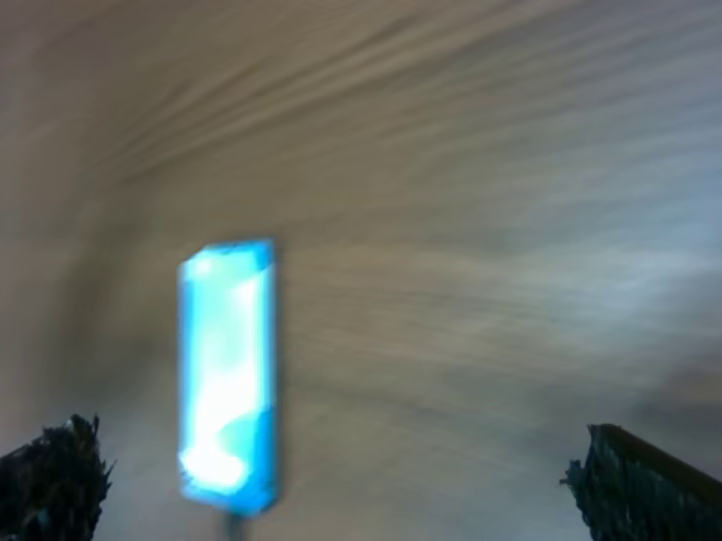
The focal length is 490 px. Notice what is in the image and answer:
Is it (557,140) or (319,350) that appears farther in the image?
(319,350)

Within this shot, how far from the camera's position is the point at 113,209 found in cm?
40.1

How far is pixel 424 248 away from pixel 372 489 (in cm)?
12.7

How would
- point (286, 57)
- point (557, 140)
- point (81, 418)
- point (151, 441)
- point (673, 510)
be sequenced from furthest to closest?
point (81, 418), point (151, 441), point (286, 57), point (557, 140), point (673, 510)

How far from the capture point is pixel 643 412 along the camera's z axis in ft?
0.615

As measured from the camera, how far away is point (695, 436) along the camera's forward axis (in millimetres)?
178

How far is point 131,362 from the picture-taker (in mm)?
375

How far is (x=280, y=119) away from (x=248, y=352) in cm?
14.4

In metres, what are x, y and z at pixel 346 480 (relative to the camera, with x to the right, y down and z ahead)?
(-0.008, 0.112, 0.260)

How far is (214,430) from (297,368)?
0.076m

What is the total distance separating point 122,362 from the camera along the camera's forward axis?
0.381m

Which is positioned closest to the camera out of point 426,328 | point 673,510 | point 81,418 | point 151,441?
point 673,510

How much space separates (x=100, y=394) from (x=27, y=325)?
5.94 inches

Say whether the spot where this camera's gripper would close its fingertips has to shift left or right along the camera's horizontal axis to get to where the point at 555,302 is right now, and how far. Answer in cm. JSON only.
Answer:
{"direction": "right", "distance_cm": 8.4}

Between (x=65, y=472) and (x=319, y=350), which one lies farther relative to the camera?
(x=319, y=350)

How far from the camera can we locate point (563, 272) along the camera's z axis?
20.6 cm

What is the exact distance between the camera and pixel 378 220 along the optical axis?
257 mm

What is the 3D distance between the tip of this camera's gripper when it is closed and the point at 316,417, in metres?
0.186

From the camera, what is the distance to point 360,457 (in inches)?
10.09

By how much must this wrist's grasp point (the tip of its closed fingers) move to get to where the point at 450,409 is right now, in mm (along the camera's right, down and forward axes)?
(44, 31, 135)

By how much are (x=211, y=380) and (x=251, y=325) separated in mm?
53

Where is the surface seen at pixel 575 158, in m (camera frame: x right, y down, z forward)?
(0.090, -0.047, 0.205)

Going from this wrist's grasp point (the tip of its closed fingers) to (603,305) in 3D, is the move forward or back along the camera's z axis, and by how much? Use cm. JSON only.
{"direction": "forward", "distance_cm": 10.2}

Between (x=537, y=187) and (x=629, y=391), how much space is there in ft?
0.297

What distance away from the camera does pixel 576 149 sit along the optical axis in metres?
0.205

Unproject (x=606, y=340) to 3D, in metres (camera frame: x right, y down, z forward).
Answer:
(0.098, 0.028, 0.196)

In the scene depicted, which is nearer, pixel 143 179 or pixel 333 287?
pixel 333 287
